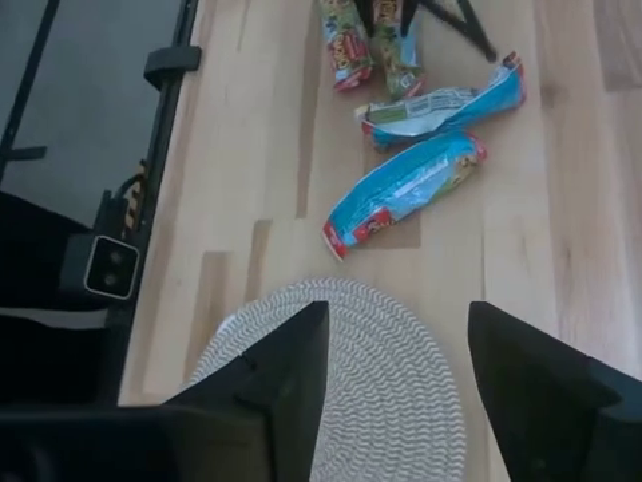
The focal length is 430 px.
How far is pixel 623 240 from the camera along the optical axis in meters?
0.26

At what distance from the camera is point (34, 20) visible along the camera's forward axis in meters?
2.10

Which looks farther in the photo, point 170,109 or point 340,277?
point 170,109

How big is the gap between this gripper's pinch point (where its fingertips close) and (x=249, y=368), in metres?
0.05

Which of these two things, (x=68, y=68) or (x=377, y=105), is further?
(x=68, y=68)

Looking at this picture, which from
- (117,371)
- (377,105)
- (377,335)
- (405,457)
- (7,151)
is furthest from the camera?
(7,151)

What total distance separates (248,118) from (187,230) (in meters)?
0.11

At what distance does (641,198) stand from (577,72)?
0.354 ft

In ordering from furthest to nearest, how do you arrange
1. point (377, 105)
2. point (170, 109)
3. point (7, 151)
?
point (7, 151)
point (170, 109)
point (377, 105)

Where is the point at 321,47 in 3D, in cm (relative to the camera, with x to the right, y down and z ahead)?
(0.1, -17.5, 39.4)

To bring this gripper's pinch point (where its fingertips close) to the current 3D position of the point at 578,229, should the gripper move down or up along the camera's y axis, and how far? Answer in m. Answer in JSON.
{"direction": "up", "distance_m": 0.027}

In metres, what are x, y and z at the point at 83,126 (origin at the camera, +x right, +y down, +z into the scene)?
(-0.912, -0.442, 1.757)

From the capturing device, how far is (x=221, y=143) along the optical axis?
395mm

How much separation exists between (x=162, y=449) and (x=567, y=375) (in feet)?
0.19

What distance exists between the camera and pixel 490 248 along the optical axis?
11.45 inches

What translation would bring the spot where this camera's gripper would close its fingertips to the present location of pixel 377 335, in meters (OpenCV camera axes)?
(0.018, 0.044, 0.182)

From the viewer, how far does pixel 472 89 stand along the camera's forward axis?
30.1 cm

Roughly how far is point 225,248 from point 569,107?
284 mm

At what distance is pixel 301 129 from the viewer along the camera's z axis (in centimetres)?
37.2

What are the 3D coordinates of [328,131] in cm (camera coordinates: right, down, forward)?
(0.7, -9.1, 36.3)

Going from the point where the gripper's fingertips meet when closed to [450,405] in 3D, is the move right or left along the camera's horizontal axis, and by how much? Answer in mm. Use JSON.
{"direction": "right", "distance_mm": 60}

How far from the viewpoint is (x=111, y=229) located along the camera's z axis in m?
0.35

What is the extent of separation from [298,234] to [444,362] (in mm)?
144

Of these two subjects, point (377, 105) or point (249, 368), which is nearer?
point (249, 368)

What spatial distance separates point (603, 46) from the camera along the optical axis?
30.8cm

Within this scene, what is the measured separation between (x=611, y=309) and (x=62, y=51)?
7.559 ft

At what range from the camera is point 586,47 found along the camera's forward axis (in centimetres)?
31.2
